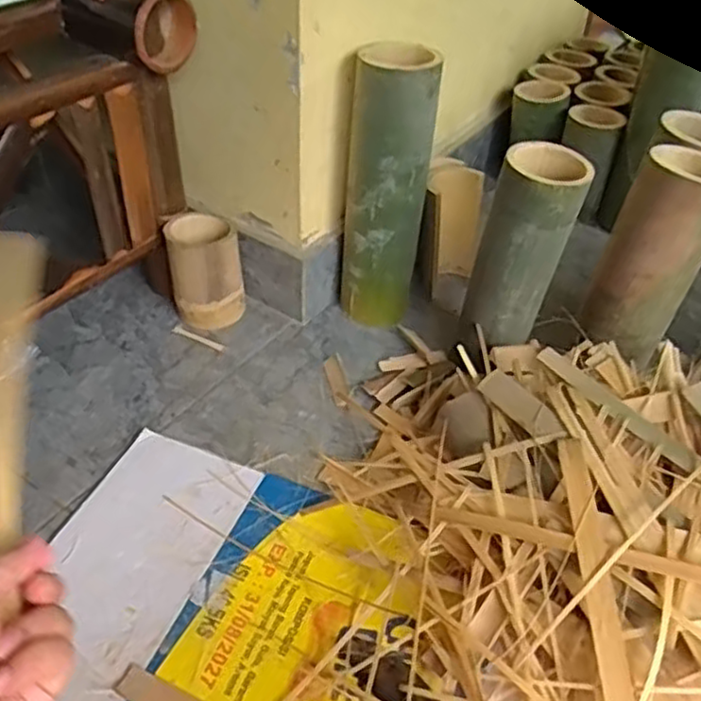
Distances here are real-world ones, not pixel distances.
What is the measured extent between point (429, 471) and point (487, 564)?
0.102 meters

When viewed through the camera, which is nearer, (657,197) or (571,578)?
(571,578)

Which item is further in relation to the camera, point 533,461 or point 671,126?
point 671,126

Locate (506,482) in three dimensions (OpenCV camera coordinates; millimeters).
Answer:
(143, 121, 641)

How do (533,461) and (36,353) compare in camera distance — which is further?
(36,353)

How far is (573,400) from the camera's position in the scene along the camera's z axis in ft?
2.185

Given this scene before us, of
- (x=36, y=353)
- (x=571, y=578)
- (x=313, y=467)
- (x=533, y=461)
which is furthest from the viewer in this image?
(x=36, y=353)

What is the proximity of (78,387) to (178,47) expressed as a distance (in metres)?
0.393

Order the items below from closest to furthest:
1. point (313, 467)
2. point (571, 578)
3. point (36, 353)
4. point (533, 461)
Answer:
point (571, 578)
point (533, 461)
point (313, 467)
point (36, 353)

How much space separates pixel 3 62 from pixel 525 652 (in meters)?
0.790

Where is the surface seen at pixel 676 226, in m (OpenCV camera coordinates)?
(0.320, -0.122, 0.686)

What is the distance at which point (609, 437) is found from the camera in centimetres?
64.1

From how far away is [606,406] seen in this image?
65.7cm

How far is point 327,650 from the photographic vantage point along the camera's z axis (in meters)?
0.587

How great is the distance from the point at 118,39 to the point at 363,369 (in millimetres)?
467

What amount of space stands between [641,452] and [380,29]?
21.49 inches

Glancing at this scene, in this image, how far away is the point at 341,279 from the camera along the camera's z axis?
923 mm

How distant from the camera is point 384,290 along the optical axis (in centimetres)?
87.9

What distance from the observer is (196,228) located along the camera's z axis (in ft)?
2.833

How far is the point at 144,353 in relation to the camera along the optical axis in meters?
0.856

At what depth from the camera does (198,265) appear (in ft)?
2.741

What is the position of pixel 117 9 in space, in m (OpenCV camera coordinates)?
(-0.238, -0.348, 0.714)

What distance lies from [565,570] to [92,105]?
631 millimetres
